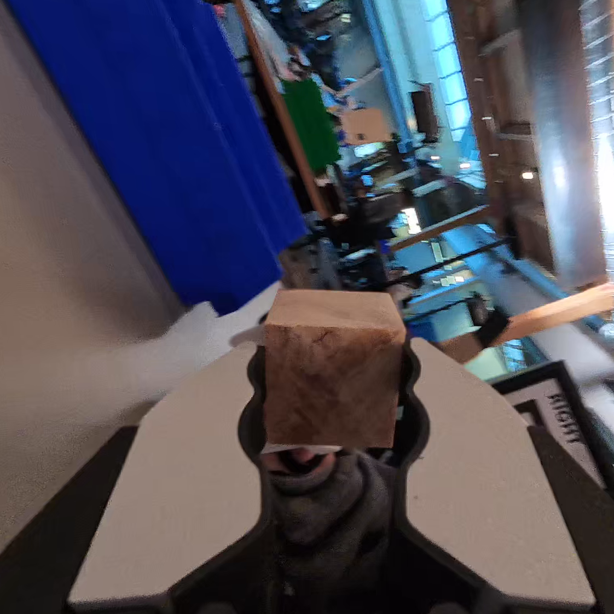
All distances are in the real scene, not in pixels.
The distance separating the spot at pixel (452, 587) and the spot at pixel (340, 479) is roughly 38.1 centimeters.
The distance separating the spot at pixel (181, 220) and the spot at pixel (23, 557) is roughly 34.8 centimeters.
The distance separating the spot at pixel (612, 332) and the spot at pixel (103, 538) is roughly 497.3 centimeters.
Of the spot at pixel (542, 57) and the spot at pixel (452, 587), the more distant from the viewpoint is the spot at pixel (542, 57).
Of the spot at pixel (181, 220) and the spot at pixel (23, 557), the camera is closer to the spot at pixel (23, 557).
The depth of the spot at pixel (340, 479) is 41.4 centimeters.
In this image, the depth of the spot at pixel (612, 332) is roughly 404.2 centimeters.
